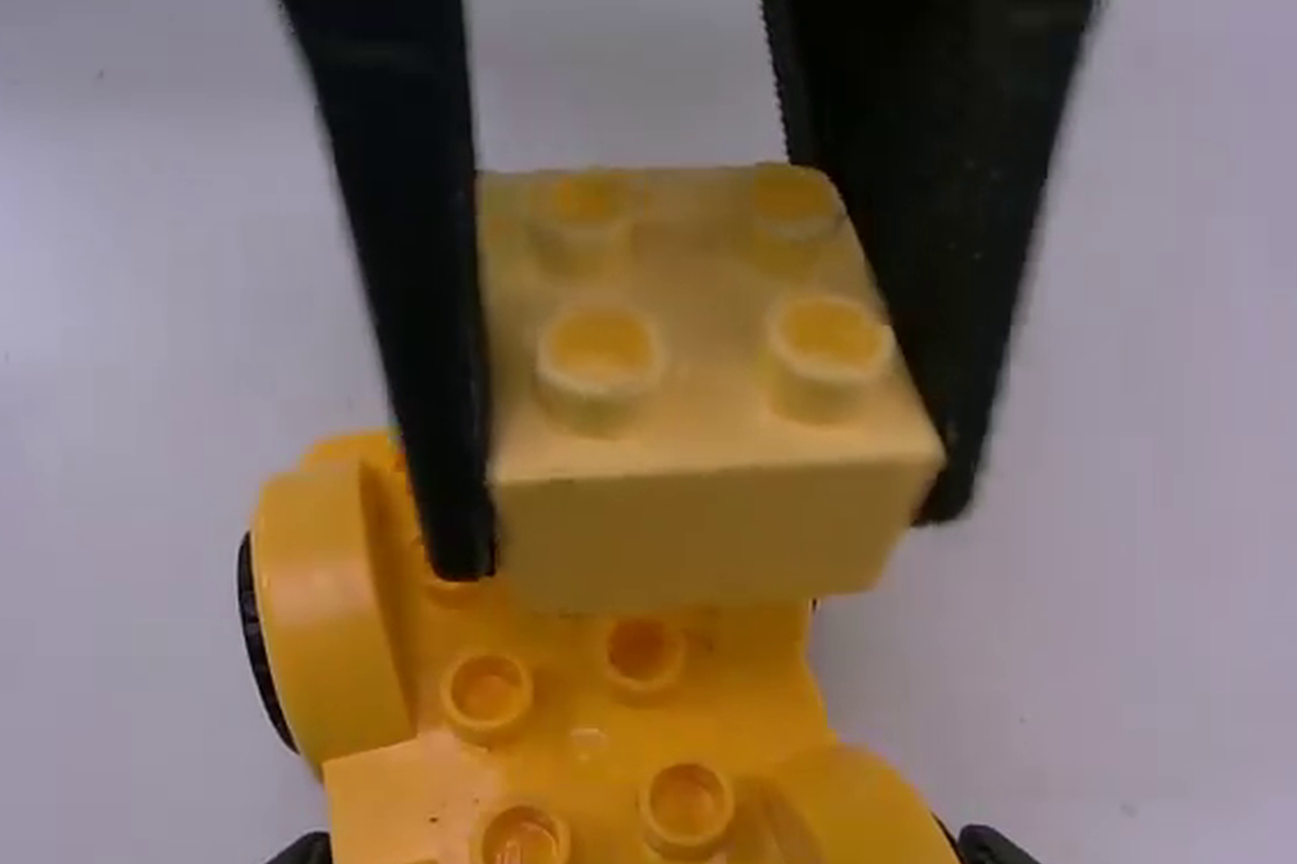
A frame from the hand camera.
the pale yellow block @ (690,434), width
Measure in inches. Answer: About 1.2in
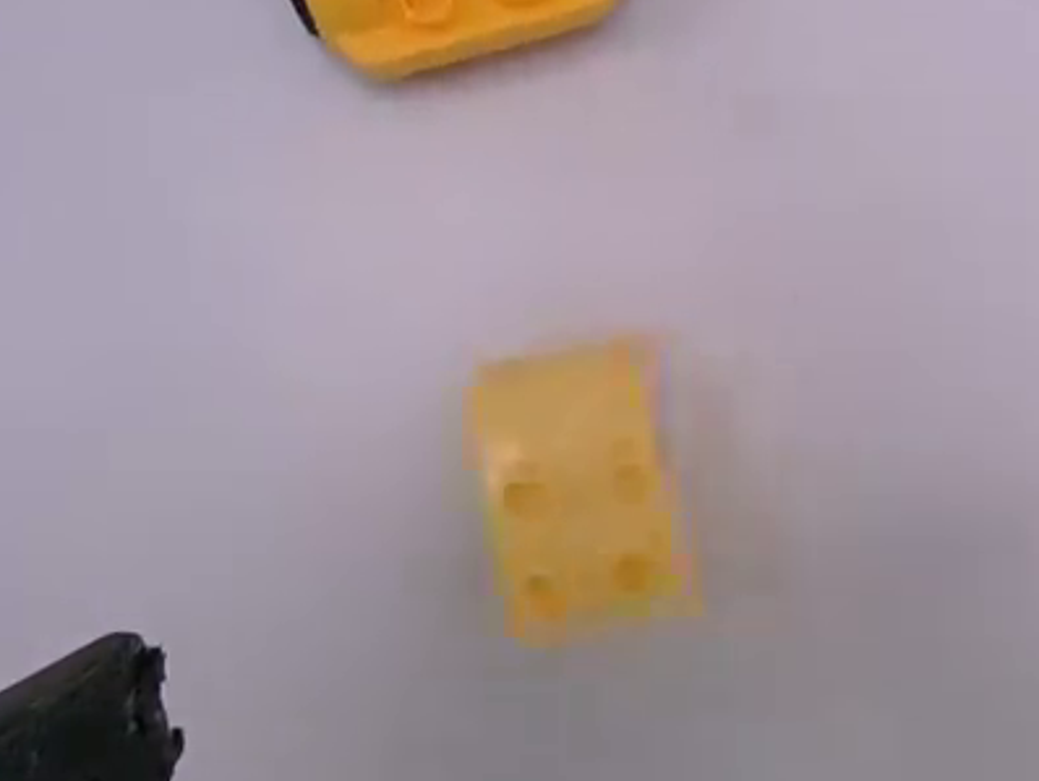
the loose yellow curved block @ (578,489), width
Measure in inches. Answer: About 1.2in
